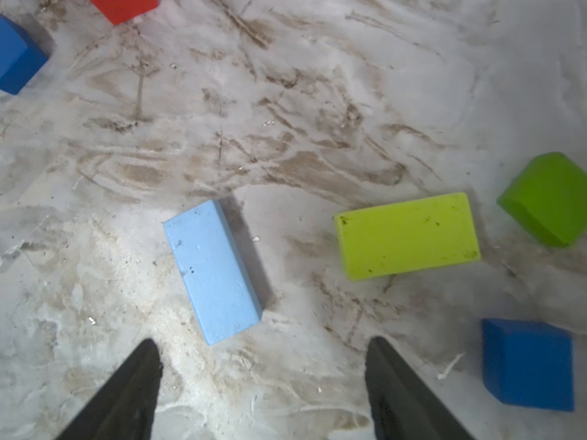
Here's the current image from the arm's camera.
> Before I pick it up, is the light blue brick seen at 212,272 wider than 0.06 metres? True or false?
False
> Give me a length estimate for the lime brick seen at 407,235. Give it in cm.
Around 6.2 centimetres
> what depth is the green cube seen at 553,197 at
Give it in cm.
Around 14.1 centimetres
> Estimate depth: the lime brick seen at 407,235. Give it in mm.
Around 147 millimetres
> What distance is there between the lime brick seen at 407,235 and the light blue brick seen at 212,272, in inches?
Around 3.7 inches
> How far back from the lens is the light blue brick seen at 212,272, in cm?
Around 15.5 centimetres
